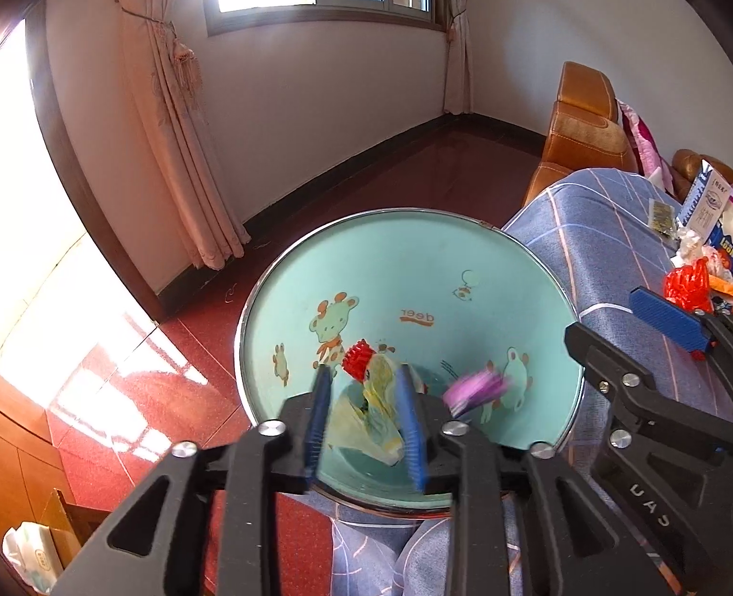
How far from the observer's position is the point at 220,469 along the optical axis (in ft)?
0.207

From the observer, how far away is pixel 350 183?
149.1 cm

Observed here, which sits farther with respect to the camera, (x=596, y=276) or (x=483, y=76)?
(x=483, y=76)

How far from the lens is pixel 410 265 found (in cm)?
27.4

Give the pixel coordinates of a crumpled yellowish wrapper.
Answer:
(373,415)

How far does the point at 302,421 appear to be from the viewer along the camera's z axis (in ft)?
0.273

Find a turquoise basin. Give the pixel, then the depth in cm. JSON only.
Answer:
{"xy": [410, 264], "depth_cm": 27.3}

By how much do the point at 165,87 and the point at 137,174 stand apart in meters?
0.268

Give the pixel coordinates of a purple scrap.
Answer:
(477, 388)

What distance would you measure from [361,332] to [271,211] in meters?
1.015

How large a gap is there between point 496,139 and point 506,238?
8.078 feet

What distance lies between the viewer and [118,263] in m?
0.680

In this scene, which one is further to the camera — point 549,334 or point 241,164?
point 241,164

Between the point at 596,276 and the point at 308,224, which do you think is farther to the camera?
the point at 308,224

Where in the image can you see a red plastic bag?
[687, 283]

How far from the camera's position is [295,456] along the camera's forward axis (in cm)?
6.9

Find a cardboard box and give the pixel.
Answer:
(57,527)

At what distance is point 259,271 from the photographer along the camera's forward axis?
1.068 m

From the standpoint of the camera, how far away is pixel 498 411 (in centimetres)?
23.2

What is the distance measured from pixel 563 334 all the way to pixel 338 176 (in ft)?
4.734

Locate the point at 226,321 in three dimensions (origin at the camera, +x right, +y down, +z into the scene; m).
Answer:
(-0.474, 0.079, 0.917)

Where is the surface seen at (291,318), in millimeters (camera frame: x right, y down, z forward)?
(-58, 16, 224)
